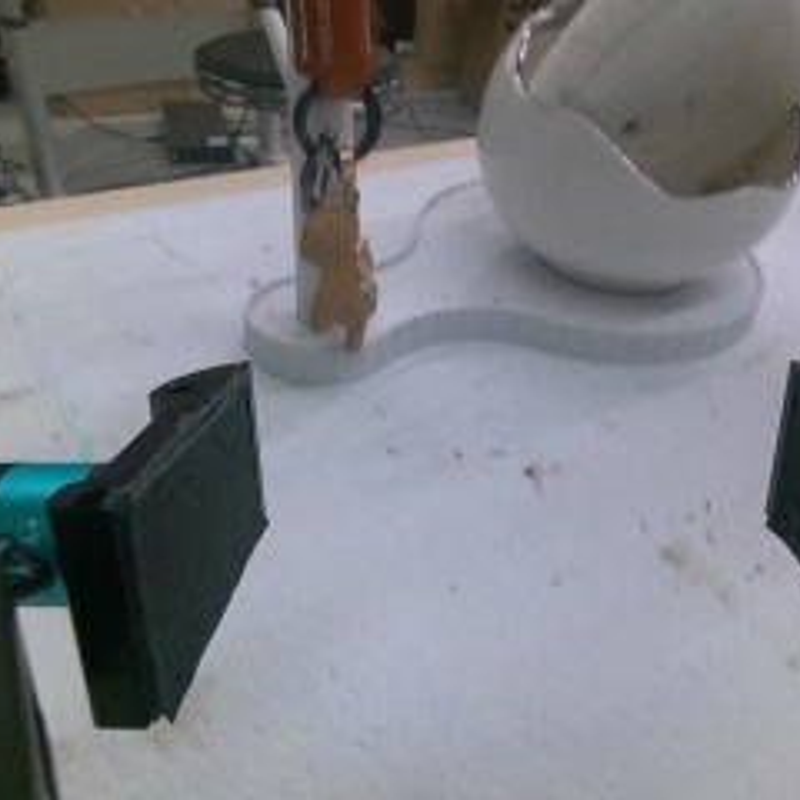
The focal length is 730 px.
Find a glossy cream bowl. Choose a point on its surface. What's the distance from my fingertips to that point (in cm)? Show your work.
Where the fingertips would meet: pixel (515, 448), depth ~ 11.4 cm
Glossy cream bowl: pixel (628, 238), depth ~ 27.8 cm
Forward = object depth - fingertip depth = 27.8 - 11.4 = 16.4 cm
Right of the fingertips ~ 5.7 cm
Down from the fingertips ~ -7.0 cm
Straight-line distance = sqrt(forward**2 + right**2 + down**2) = sqrt(16.4**2 + 5.7**2 + (-7.0)**2) = 18.7 cm
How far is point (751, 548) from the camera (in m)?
0.224
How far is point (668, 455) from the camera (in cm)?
25.6
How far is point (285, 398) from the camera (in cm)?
25.8
